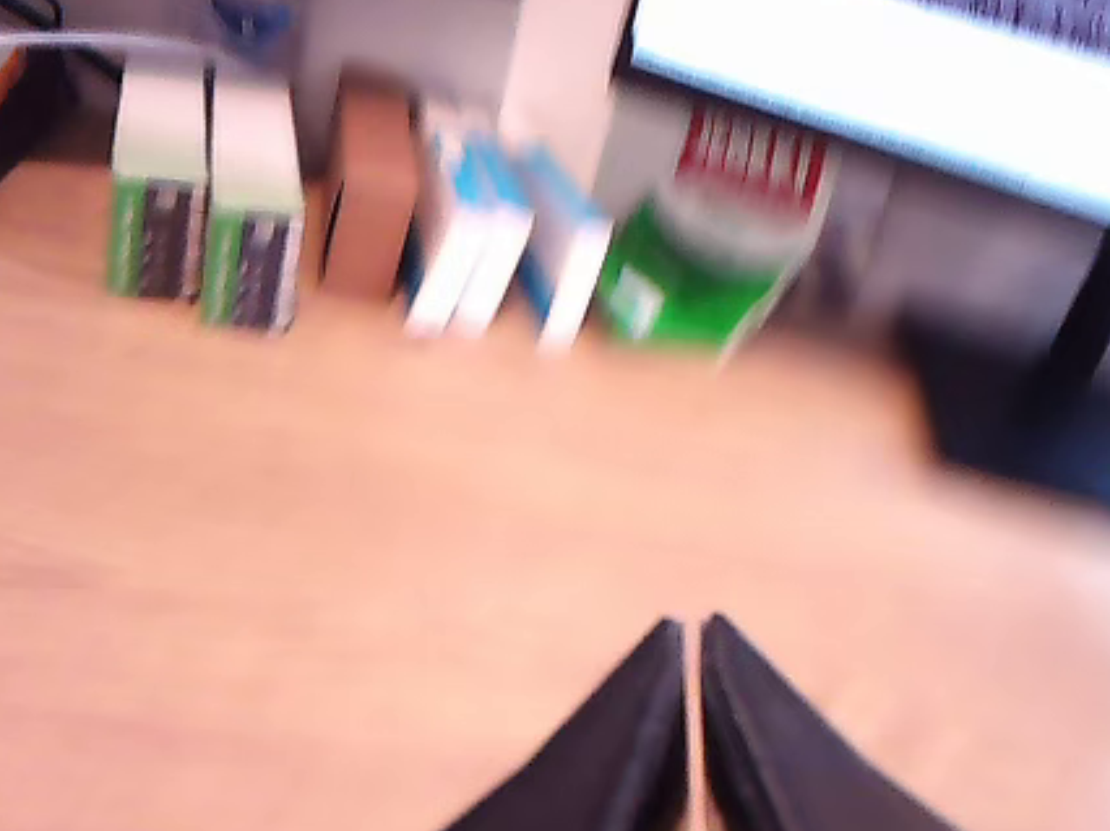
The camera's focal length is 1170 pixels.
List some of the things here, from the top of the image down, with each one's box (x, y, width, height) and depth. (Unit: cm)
1. green and white box: [107, 60, 101, 240], 41.8 cm
2. brown box: [320, 70, 100, 232], 47.3 cm
3. green and white box: [201, 70, 104, 261], 42.0 cm
4. green container: [599, 182, 224, 170], 58.5 cm

